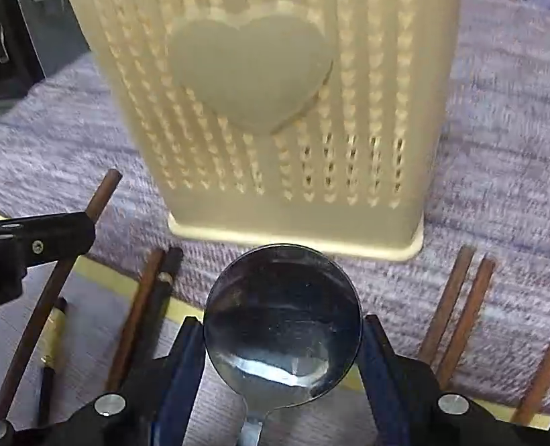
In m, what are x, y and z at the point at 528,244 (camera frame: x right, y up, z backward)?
(0.128, -0.011, -0.181)

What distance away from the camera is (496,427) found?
0.214 ft

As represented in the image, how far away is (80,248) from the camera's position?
16.1 cm

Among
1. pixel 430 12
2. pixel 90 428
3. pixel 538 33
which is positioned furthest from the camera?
pixel 538 33

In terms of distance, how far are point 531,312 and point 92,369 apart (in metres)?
0.200

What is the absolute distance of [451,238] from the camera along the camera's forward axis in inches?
7.56

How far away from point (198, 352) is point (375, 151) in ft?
0.308

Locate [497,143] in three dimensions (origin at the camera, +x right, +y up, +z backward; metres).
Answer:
(0.144, 0.051, -0.236)

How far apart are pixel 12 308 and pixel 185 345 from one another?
0.520ft

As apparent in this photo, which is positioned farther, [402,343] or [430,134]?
[402,343]

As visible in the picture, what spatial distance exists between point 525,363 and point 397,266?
75 millimetres

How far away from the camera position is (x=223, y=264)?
0.201m

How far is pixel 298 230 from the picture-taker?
192 millimetres

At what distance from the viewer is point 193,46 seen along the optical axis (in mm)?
127

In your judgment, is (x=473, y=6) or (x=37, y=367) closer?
(x=37, y=367)

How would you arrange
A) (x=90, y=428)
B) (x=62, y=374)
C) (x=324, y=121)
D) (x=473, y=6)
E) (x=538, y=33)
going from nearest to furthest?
(x=90, y=428), (x=324, y=121), (x=62, y=374), (x=538, y=33), (x=473, y=6)

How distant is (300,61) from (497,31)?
14.18 inches

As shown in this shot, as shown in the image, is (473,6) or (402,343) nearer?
(402,343)

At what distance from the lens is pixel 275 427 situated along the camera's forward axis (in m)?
0.143

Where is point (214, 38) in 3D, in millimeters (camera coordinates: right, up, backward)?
(-20, 60, -123)

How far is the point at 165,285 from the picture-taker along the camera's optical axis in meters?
0.189

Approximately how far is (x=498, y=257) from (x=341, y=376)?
114 millimetres

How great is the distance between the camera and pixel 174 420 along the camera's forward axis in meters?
0.078
